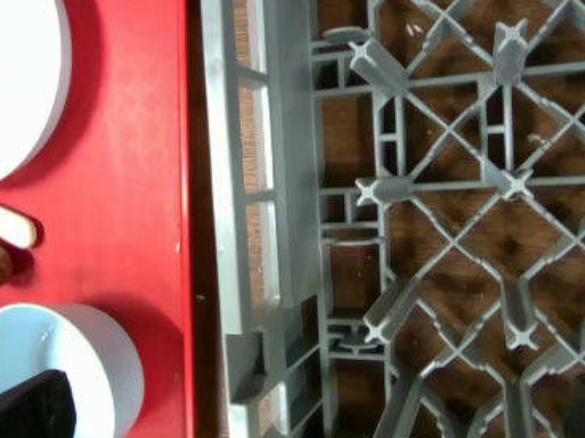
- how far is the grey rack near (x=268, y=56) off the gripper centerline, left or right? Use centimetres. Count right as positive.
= -2.4
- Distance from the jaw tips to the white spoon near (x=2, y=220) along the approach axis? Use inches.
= 9.9
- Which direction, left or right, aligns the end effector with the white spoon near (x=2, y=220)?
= left
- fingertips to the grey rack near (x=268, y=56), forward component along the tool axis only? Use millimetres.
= 168
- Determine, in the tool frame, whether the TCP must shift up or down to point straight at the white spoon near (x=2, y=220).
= down
